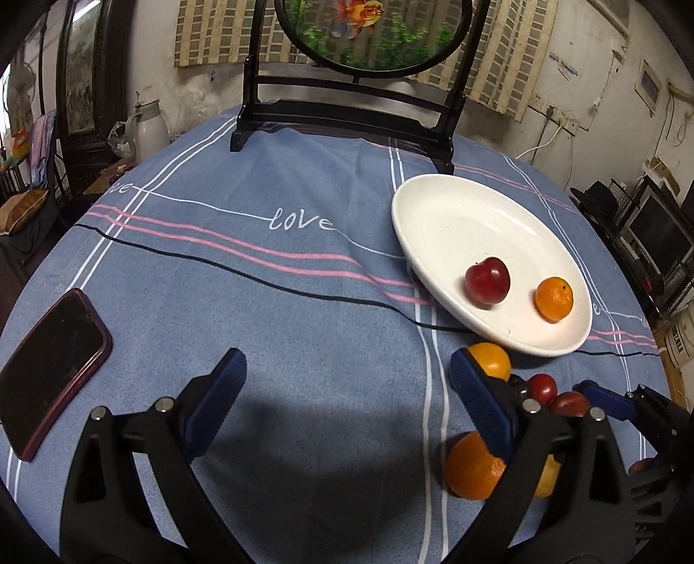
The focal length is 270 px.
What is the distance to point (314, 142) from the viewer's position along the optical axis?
0.368 meters

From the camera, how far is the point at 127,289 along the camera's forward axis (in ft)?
0.523

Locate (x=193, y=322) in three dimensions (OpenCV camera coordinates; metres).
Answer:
(-0.105, 0.032, 0.159)

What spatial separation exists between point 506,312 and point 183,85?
4.557ft

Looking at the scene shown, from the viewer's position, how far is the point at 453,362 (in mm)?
109

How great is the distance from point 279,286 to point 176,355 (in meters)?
0.090

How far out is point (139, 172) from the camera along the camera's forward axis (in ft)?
0.798

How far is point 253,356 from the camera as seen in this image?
0.153 meters

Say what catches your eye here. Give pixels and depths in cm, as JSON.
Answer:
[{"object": "table", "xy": [304, 304], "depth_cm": 18.7}]

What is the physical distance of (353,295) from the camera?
192mm

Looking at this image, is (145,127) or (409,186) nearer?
(409,186)

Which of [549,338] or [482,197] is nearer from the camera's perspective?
[549,338]

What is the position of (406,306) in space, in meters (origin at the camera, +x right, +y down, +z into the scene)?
(0.046, 0.024, 0.201)

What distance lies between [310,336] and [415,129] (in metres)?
0.393

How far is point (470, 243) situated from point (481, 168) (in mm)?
268

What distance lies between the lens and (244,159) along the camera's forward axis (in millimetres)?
318

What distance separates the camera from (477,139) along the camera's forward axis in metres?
0.945

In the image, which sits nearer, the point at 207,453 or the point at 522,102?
the point at 207,453
